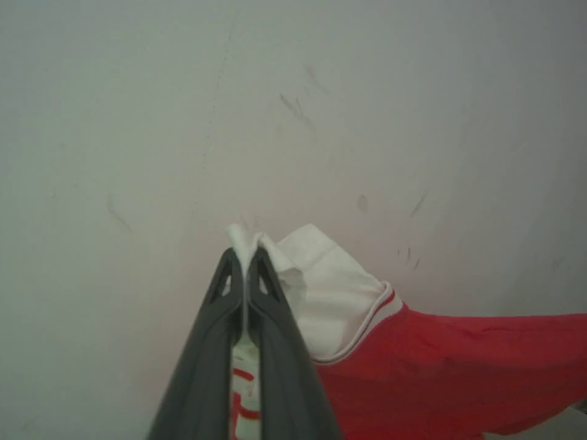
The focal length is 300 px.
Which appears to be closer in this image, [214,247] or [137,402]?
[214,247]

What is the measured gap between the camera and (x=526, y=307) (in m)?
0.444

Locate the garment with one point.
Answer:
(416,360)

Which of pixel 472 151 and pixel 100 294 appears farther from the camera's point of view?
pixel 472 151

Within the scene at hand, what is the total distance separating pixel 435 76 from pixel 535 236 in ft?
0.820

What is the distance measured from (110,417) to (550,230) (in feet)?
1.758

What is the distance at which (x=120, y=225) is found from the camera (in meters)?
0.214

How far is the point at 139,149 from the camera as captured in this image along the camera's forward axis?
19.7 cm

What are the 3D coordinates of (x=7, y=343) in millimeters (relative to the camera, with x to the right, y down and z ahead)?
(-239, 105, 221)

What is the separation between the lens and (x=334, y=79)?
22.4cm

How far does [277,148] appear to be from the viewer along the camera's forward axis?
0.230m

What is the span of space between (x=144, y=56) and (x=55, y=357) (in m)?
0.263

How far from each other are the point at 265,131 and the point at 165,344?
0.215 m

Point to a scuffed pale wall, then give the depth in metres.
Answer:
(110, 123), 0.184 metres

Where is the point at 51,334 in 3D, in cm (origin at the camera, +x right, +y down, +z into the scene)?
(-20.5, 9.8, 23.1)

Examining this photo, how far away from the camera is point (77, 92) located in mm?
170

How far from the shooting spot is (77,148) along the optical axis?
0.600ft

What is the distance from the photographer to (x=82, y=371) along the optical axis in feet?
0.843

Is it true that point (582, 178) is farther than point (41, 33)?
Yes
